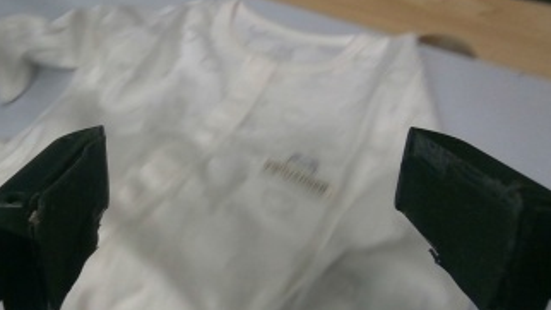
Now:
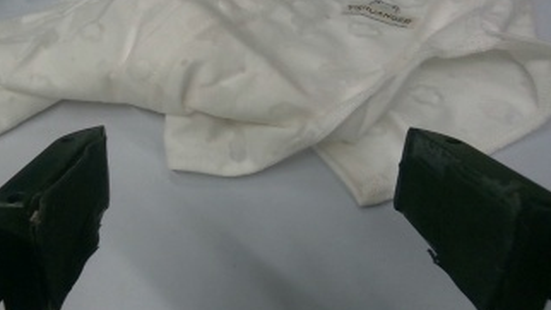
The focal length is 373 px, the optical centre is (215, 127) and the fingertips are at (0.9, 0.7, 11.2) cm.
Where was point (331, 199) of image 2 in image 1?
out of view
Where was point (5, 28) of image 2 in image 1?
out of view
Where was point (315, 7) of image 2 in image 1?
[232, 166]
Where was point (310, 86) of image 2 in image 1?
[211, 299]
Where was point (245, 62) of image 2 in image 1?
[142, 278]
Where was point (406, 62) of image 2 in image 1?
[315, 261]
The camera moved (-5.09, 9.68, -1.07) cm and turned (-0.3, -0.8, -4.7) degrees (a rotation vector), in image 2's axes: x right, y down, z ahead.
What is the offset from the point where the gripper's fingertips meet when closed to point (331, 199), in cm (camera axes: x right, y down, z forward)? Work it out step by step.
In image 1: out of view, so can't triangulate
Estimated depth ~ 16.9 cm
Right of the camera = (x - centre x) * depth / focal length = (331 - 215) * 16.9 / 373 = 5.3 cm
Down from the camera = (y - centre y) * depth / focal length = (199 - 127) * 16.9 / 373 = 3.3 cm
Offset = (right, down, depth) - fingertips = (5.3, 3.3, 16.9) - (0.9, 0.7, 11.2) = (4.4, 2.6, 5.7) cm
Between the fingers? no
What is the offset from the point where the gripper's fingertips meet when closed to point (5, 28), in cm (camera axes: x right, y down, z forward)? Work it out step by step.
In image 1: out of view, so can't triangulate
Estimated depth ~ 24.8 cm
Right of the camera = (x - centre x) * depth / focal length = (5 - 215) * 24.8 / 373 = -14.0 cm
Down from the camera = (y - centre y) * depth / focal length = (28 - 127) * 24.8 / 373 = -6.6 cm
Offset = (right, down, depth) - fingertips = (-14.0, -6.6, 24.8) - (0.9, 0.7, 11.2) = (-14.9, -7.3, 13.6) cm
Between the fingers? no
